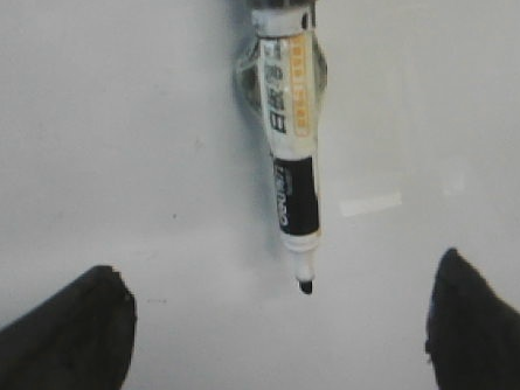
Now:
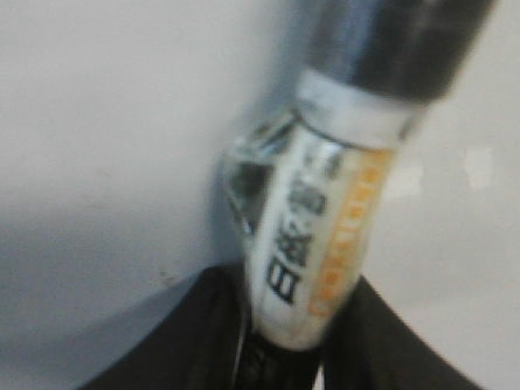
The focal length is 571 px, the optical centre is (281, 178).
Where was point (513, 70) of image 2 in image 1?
[400, 16]
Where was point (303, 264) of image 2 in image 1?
[283, 108]
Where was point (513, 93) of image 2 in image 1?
[402, 30]
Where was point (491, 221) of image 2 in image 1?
[399, 114]
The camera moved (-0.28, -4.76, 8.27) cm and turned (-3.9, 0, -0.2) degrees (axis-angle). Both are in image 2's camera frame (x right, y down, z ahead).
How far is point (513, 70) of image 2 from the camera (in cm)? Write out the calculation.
Match in image 1: (400, 16)
Lens distortion: small
With the camera's turn undone = (400, 16) rotated by (3.9, 0, 0.2) degrees = (403, -26)
Shift in x = 403 - 513 = -110 px
Pixels from centre = 403 - 281 = 122 px
Depth = (focal length * move right - pixels from centre * move ahead) / shift = (571 * (-0.28) - 122 * 8.27) / (-110) = (-159.88 - 1008.94) / (-110) = -1168.82 / (-110) = 10.6 cm
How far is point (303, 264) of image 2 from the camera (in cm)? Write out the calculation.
Match in image 1: (283, 108)
Lens distortion: small
With the camera's turn undone = (283, 108) rotated by (3.9, 0, 0.2) degrees = (283, 68)
Shift in y = 68 - 264 = -196 px
Pixels from centre = 68 - 178 = -110 px
Depth = (focal length * move down - pixels from centre * move ahead) / shift = (571 * (-4.76) - (-110) * 8.27) / (-196) = (-2717.96 - (-909.7)) / (-196) = -1808.26 / (-196) = 9.2 cm
